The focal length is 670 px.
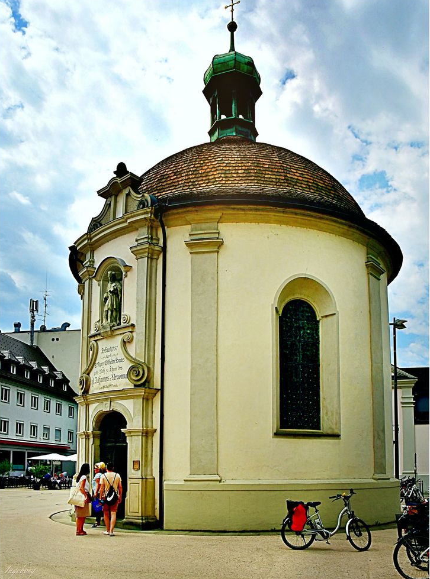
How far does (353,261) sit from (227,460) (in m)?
6.18

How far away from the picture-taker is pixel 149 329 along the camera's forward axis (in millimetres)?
16356

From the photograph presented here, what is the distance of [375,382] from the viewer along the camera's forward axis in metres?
17.4

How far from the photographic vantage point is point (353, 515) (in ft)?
39.8

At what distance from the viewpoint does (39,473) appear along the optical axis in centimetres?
4198

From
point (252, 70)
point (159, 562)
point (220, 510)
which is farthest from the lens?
point (252, 70)

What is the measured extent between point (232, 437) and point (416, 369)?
117ft

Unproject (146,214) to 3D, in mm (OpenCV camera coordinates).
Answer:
(-1709, -1879, 16654)

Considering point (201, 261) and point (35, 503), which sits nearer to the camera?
point (201, 261)

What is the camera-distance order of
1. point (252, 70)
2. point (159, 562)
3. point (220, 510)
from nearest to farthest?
point (159, 562)
point (220, 510)
point (252, 70)

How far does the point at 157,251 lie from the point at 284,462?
5.96m

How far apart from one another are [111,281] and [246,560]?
351 inches

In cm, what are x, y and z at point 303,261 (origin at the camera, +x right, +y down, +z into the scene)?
(220, -69, 1658)

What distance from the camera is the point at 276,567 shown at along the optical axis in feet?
34.2

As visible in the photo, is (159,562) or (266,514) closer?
(159,562)

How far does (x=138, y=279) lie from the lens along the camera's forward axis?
54.9 feet

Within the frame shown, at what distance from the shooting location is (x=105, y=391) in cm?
1701

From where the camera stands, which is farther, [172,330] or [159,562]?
[172,330]

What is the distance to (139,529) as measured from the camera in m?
15.0

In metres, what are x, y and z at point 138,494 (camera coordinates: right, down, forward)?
(-1.75, 4.70, 15.28)

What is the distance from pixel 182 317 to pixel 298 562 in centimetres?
685

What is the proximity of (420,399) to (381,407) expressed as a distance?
2700 centimetres

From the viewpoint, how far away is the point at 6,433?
45096mm
